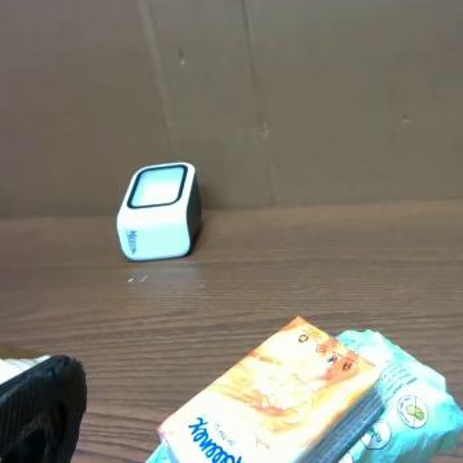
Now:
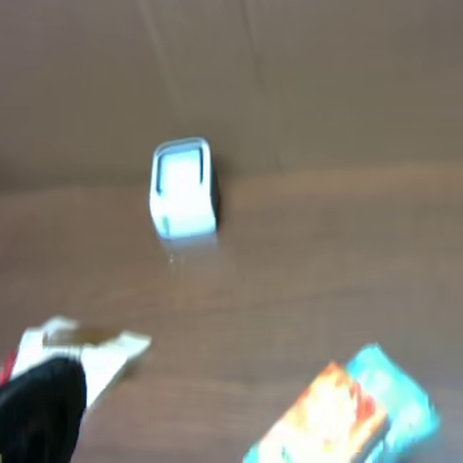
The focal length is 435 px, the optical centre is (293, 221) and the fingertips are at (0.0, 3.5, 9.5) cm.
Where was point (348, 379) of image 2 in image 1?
[321, 335]
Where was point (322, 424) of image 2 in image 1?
[272, 391]
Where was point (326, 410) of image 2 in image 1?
[280, 372]
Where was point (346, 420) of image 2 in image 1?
[310, 385]
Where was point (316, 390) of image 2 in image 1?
[269, 347]
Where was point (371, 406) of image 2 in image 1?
[353, 365]
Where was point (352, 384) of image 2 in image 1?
[326, 340]
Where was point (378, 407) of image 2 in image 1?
[363, 367]
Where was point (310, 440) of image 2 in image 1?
[248, 413]
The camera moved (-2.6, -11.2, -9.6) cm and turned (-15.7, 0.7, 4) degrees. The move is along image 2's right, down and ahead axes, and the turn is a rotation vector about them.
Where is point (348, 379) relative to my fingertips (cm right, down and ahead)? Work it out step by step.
Same point in image 1: (321, 335)
Lens distortion: small
Corrected for the turn = (321, 335) rotated by (15.7, -0.7, -4) degrees = (318, 211)
Disparity in y = 211 - 379 = -168 px
Pixels from centre = 211 - 221 = -10 px
Depth = (focal length · move down - pixels from centre · move ahead) / disparity = (435 · (-11.2) - (-10) · (-9.6)) / (-168) = (-4872 - 96) / (-168) = -4968 / (-168) = 29.6 cm
Right of the camera ≈ 3.8 cm
Down from the camera ≈ 10.9 cm
Offset = (right, down, depth) - fingertips = (3.8, 10.9, 29.6) - (0.0, 3.5, 9.5) = (3.8, 7.4, 20.1) cm
If I closed now, would that point be between the fingertips? no
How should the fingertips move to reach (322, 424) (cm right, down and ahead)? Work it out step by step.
Same point in image 1: (272, 391)
Lens distortion: small
Corrected for the turn = (272, 391) rotated by (15.7, -0.7, -4) degrees = (275, 265)
Disparity in y = 265 - 424 = -159 px
Pixels from centre = 265 - 221 = 44 px
Depth = (focal length · move down - pixels from centre · move ahead) / disparity = (435 · (-11.2) - 44 · (-9.6)) / (-159) = (-4872 - (-422.4)) / (-159) = -4449.6 / (-159) = 28.0 cm
Right of the camera = (x - centre x) · depth / focal length = (322 - 293) · 28.0 / 435 = 1.9 cm
Down from the camera = (y - centre y) · depth / focal length = (424 - 221) · 28.0 / 435 = 13.1 cm
Offset = (right, down, depth) - fingertips = (1.9, 13.1, 28.0) - (0.0, 3.5, 9.5) = (1.9, 9.6, 18.5) cm
If I closed now, would that point be between the fingertips? no
